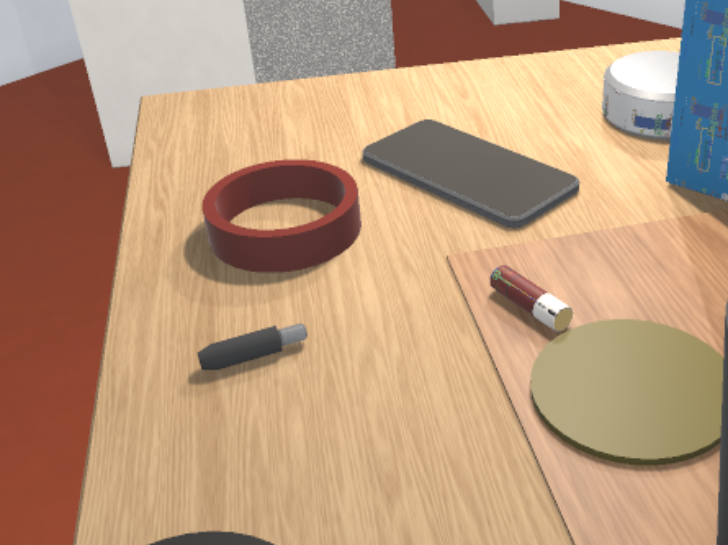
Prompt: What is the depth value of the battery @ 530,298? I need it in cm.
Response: 47.5 cm

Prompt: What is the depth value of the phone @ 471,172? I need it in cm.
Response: 60.1 cm

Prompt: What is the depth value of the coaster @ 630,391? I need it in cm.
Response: 42.3 cm

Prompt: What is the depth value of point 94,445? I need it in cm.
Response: 43.8 cm

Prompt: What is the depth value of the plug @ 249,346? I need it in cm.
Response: 46.9 cm

